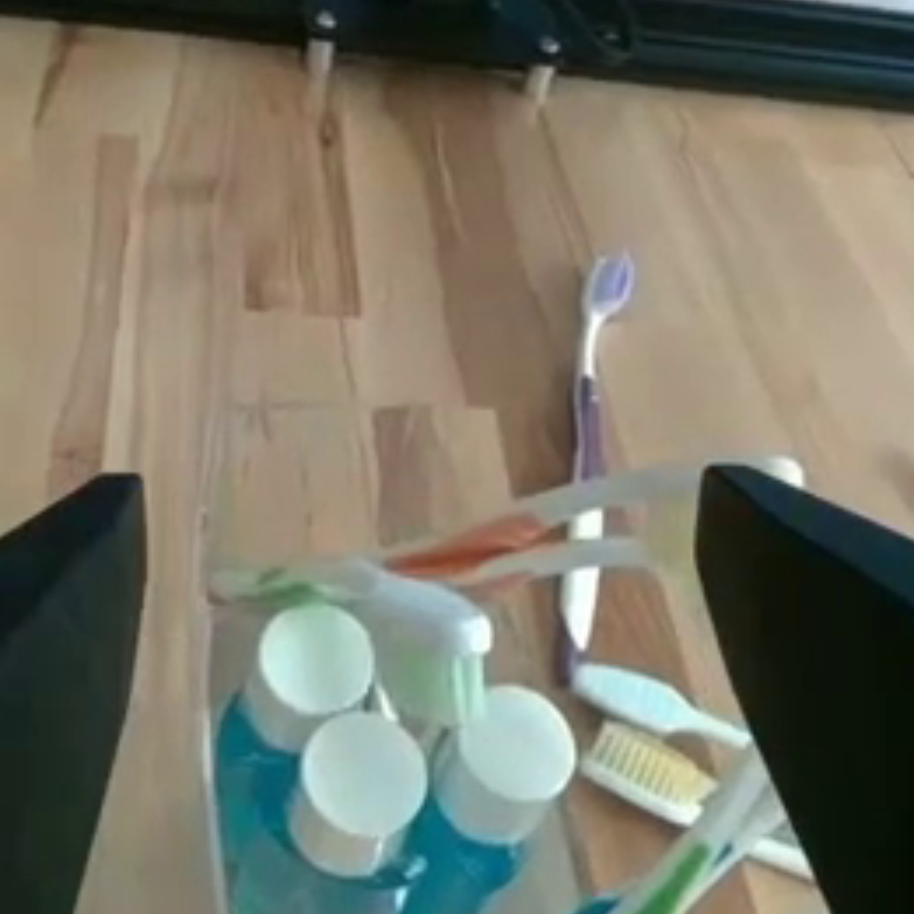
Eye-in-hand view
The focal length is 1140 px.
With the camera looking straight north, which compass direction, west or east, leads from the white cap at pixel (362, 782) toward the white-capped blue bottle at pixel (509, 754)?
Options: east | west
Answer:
east
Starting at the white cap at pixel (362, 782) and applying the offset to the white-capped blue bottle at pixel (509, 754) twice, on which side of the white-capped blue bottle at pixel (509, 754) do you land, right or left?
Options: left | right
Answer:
right
